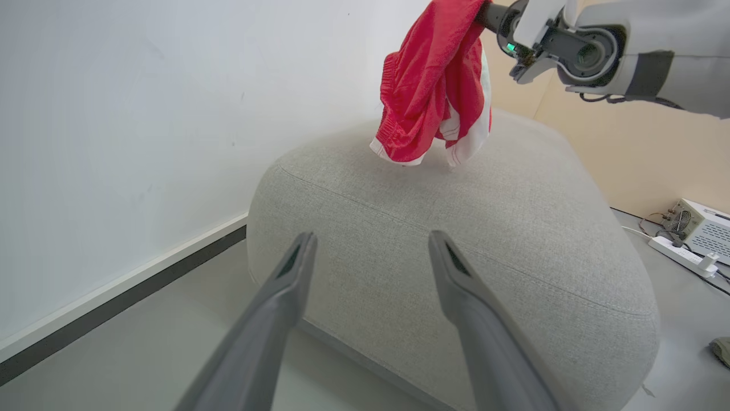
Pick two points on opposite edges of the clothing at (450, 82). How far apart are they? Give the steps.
Physical size ≈ 12.2 cm
Edges: (381, 82), (489, 82)
Size in the image = 489 − 381 = 108 px
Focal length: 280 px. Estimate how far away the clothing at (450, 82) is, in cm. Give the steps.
Depth = focal length × physical size / size in the image = 280 × 12.2 / 108 = 31.6 cm
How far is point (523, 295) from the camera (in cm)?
28.8
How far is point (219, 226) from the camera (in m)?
0.649
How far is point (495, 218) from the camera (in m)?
0.333
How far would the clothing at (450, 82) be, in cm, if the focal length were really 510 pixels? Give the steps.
Depth = focal length × physical size / size in the image = 510 × 12.2 / 108 = 57.6 cm
